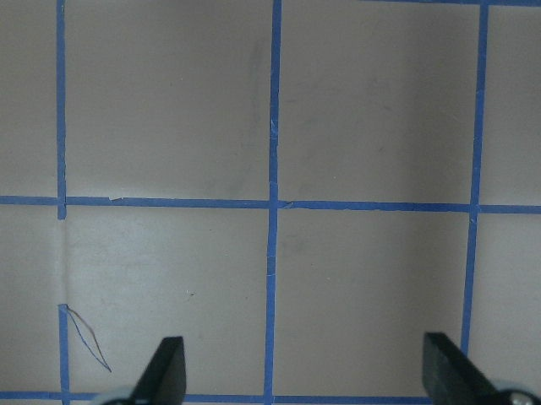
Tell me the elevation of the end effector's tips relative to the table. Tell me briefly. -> I'd estimate 305 millimetres.
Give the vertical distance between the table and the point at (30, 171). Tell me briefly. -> It's 0 millimetres up.
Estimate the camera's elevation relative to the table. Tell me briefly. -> The camera is at 460 millimetres.
